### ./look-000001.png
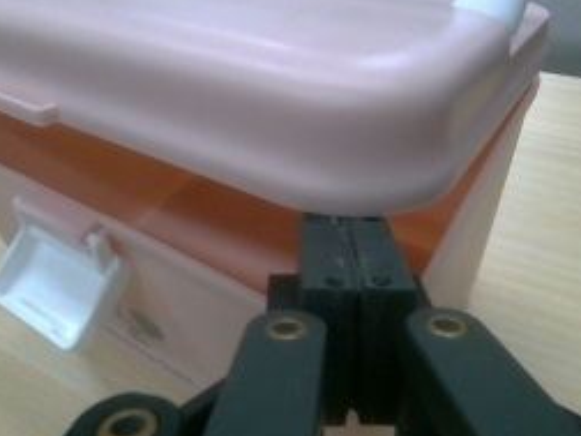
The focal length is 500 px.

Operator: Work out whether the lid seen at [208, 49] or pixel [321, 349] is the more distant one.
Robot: the lid seen at [208, 49]
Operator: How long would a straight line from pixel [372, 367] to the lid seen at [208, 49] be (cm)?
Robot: 6.4 centimetres
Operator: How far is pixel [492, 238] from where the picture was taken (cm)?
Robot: 29.9 centimetres
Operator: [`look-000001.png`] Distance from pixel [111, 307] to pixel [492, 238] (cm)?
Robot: 22.7 centimetres
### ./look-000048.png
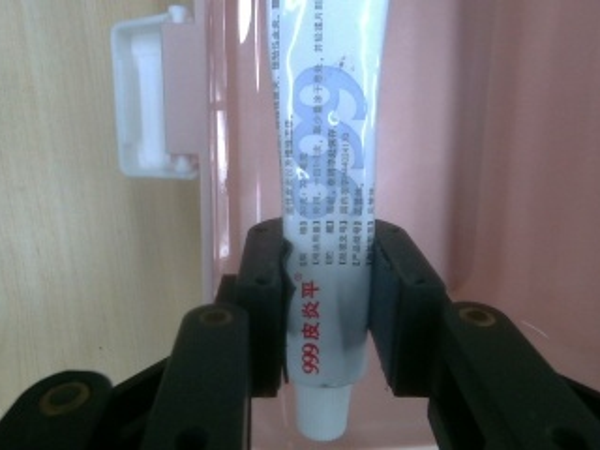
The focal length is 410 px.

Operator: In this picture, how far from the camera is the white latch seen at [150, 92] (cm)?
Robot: 12.2 centimetres
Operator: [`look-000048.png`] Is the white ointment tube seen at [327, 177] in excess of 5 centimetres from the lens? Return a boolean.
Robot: true
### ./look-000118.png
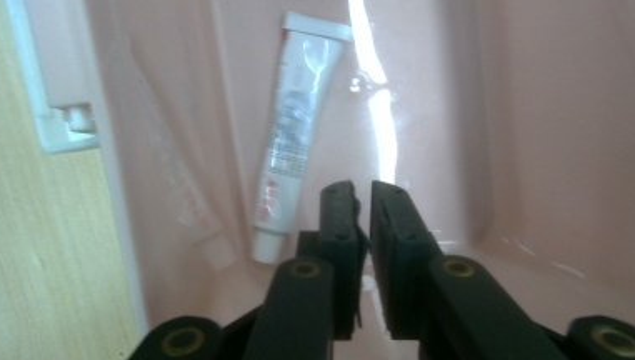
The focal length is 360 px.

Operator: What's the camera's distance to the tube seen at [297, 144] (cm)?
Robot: 19.5 centimetres
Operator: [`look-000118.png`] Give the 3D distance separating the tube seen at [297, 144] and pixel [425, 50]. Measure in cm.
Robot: 8.8 centimetres
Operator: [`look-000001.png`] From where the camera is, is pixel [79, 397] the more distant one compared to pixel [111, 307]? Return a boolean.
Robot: true
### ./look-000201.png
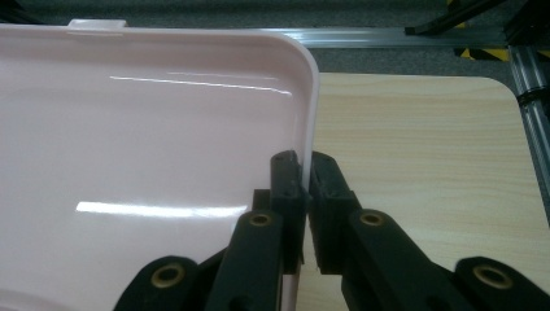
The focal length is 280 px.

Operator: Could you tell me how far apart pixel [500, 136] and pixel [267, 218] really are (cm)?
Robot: 24.2 centimetres
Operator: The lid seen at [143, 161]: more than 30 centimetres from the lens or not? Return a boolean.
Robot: false
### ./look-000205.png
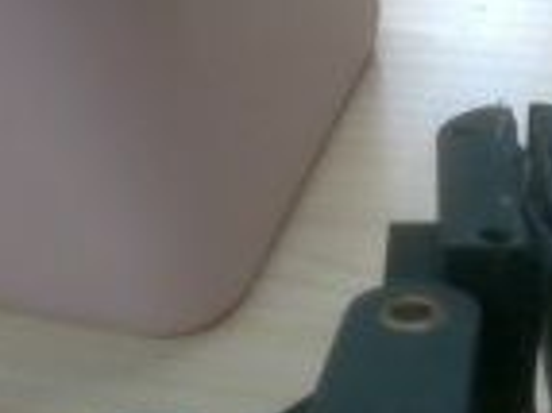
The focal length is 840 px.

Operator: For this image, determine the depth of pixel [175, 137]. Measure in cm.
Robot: 17.5 centimetres
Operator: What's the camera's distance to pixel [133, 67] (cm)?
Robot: 16.2 centimetres
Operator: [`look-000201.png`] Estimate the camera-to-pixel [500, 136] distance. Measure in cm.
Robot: 22.5 centimetres
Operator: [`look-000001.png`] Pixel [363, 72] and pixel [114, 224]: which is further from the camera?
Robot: pixel [114, 224]
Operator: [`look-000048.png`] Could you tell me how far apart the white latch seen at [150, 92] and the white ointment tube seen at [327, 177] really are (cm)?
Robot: 7.4 centimetres
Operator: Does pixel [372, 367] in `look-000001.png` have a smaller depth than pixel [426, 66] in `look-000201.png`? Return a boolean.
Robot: true
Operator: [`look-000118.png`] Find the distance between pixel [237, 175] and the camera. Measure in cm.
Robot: 20.0 centimetres
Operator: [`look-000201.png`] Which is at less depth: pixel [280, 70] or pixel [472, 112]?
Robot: pixel [280, 70]
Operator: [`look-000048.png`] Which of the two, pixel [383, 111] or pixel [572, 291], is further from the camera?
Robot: pixel [383, 111]
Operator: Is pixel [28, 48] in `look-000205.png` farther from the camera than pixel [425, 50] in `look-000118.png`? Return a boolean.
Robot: false
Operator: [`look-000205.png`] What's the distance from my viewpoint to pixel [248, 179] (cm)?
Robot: 20.5 centimetres
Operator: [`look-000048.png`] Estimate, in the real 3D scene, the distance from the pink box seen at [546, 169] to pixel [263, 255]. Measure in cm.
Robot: 17.8 centimetres
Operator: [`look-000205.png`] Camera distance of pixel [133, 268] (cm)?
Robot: 19.5 centimetres
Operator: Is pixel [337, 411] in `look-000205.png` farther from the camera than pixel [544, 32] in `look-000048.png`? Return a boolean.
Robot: false
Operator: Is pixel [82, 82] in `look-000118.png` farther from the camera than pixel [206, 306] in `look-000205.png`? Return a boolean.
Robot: false
